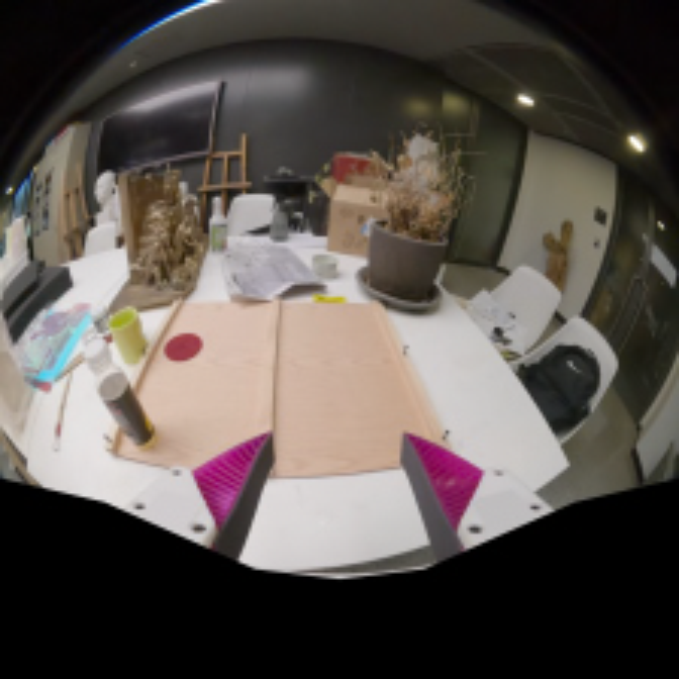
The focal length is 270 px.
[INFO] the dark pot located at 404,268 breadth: 19.4 cm
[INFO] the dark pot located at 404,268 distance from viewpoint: 66.7 cm
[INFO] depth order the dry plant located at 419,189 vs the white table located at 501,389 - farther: the dry plant
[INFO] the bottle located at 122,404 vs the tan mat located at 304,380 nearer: the bottle
